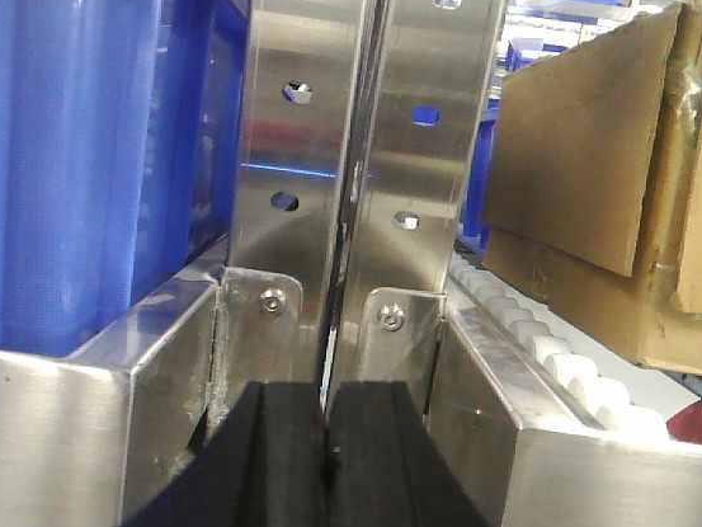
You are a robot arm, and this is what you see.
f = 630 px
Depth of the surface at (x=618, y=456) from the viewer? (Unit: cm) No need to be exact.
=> 18
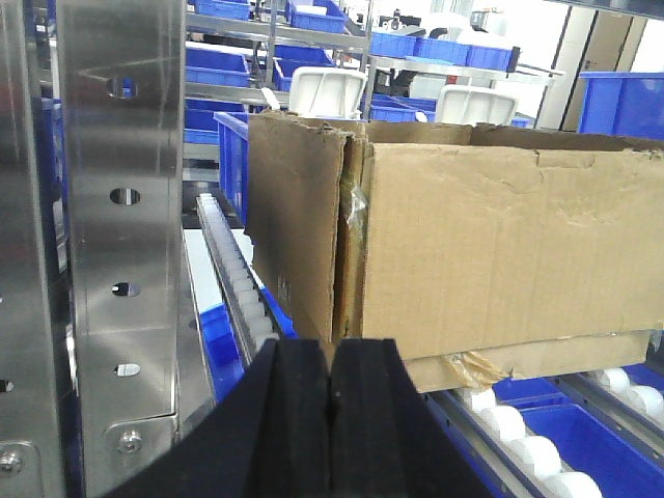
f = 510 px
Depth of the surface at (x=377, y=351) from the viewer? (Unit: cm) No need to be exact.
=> 10
